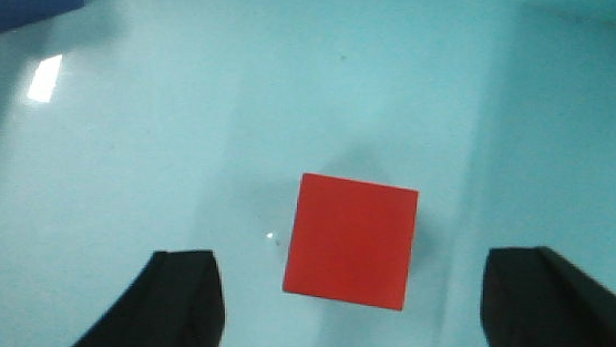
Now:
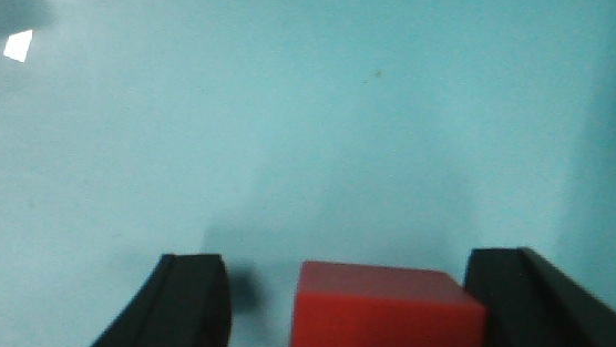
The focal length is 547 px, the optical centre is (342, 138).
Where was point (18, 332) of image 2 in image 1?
[98, 234]
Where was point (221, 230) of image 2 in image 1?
[234, 164]
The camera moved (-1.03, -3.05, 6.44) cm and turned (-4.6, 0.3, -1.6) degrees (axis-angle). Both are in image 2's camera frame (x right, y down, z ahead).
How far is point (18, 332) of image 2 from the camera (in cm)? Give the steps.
Same point in image 1: (98, 234)
Lens distortion: small
Without the rotation = (98, 234) rotated by (4.6, -0.3, 1.6) degrees = (95, 183)
Disparity in y = 183 − 332 = -149 px
Pixels from centre = 183 − 138 = 45 px
Depth = (focal length × move down − pixels from centre × move ahead) / disparity = (547 × (-3.05) − 45 × 6.44) / (-149) = (-1668.35 − 289.8) / (-149) = -1958.15 / (-149) = 13.1 cm
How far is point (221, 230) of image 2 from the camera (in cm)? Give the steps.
Same point in image 1: (234, 164)
Lens distortion: small
Without the rotation = (234, 164) rotated by (4.6, -0.3, 1.6) degrees = (231, 117)
Disparity in y = 117 − 230 = -113 px
Pixels from centre = 117 − 138 = -21 px
Depth = (focal length × move down − pixels from centre × move ahead) / disparity = (547 × (-3.05) − (-21) × 6.44) / (-113) = (-1668.35 − (-135.24)) / (-113) = -1533.11 / (-113) = 13.6 cm
